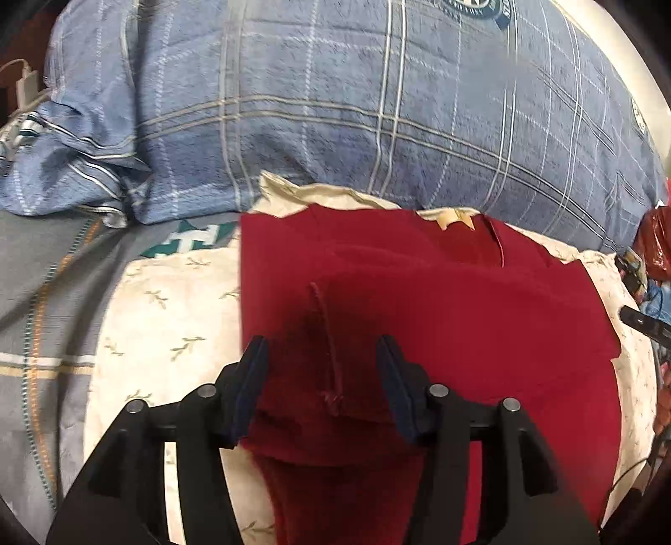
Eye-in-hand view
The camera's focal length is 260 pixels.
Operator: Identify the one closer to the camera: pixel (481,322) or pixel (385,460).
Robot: Pixel (385,460)
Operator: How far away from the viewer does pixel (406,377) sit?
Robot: Around 8.3 centimeters
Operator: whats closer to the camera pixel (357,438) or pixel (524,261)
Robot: Pixel (357,438)
